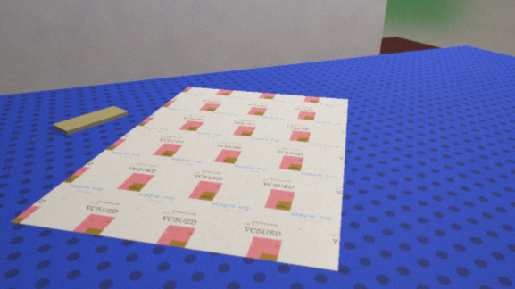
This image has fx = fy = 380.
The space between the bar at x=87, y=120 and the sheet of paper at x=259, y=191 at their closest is 24 millimeters.
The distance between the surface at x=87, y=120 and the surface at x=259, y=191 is 215 millimeters.
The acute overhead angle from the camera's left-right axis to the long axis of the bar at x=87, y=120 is 51°.
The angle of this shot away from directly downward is 64°.
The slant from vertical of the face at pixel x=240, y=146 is 90°.
